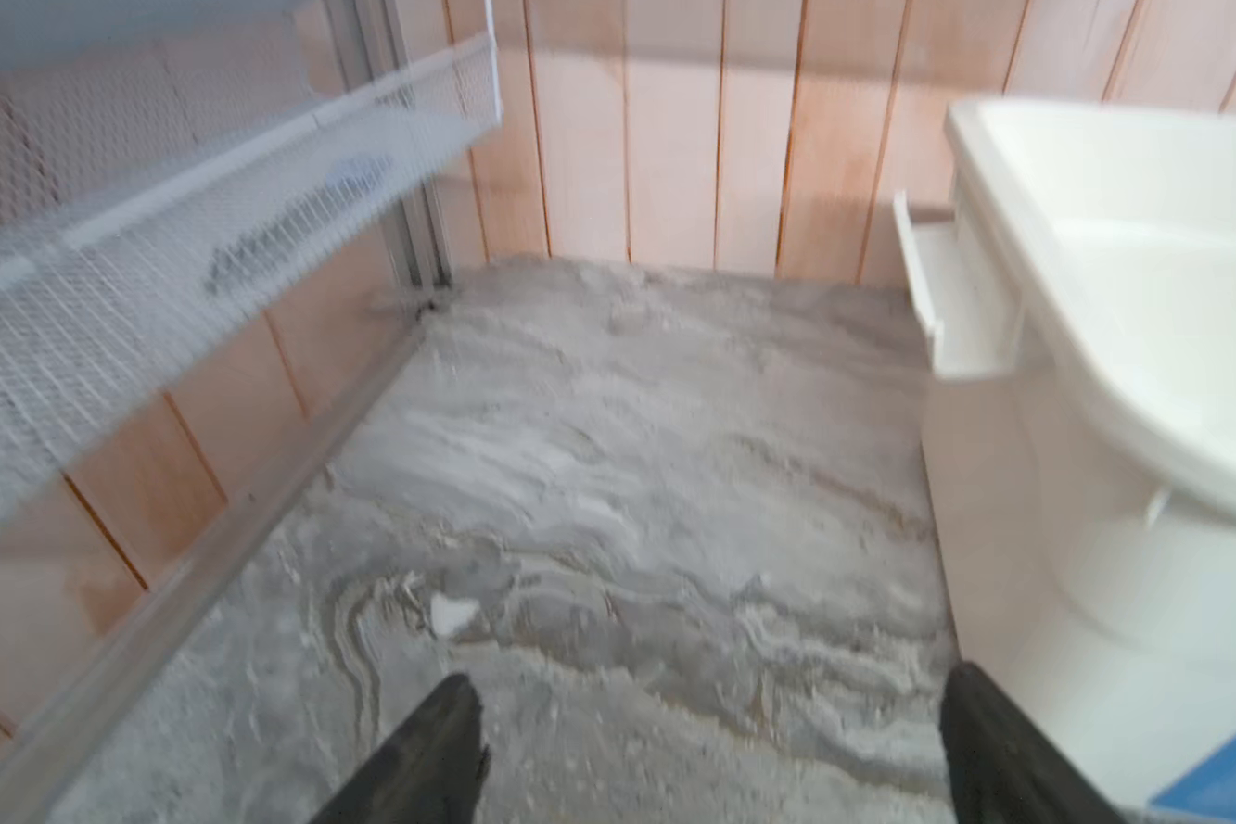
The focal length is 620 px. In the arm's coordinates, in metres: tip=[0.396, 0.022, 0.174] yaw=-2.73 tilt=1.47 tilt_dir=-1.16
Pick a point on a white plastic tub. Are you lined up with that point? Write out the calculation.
White plastic tub: at (1089, 543)
Where the gripper would land if it went straight down: below the image
Error right in the image ≈ 0.097 m
Error up in the image ≈ 0.052 m
Image right, in the arm's axes = (cos(yaw), sin(yaw)) = (cos(-2.73), sin(-2.73)) = (-0.916, -0.400)
Image up, in the arm's axes = (-sin(yaw), cos(yaw)) = (0.400, -0.916)
Move = error right × image right + error up × image up = 0.097 × (-0.916, -0.400) + 0.052 × (0.400, -0.916) = (-0.068, -0.086) m
Target = tip + move = (0.396, 0.022) + (-0.068, -0.086) = (0.328, -0.064) m
Distance to move = √((-0.068)² + (-0.086)²) = 0.110 m
Lined up (within 0.02 m)? 0.110 ≥ 0.02, so no
